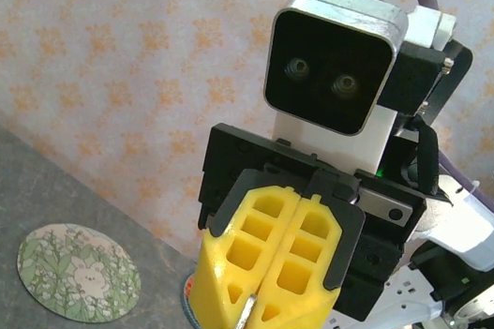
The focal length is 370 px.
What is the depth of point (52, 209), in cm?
58.9
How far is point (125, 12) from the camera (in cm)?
61.5
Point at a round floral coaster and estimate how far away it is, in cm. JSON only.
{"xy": [74, 269], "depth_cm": 53.1}
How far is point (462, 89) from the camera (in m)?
0.62
